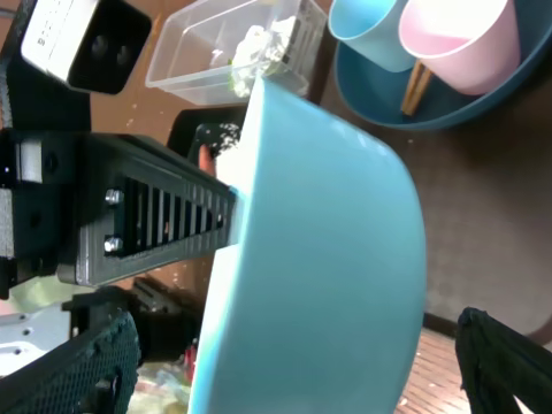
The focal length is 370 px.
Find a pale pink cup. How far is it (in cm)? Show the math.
Position in the image: (459, 35)
Edges: (404, 47), (519, 47)
Span in pixels = 519 − 404 = 115 px
True span ≈ 8.7 cm
Depth = focal length × true span ÷ span in pixels = 370 × 8.7 ÷ 115 = 28.0 cm
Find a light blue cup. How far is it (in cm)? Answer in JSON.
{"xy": [313, 316], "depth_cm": 8.1}
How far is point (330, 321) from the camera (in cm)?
8.3
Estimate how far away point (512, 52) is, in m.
0.28
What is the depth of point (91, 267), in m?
0.16
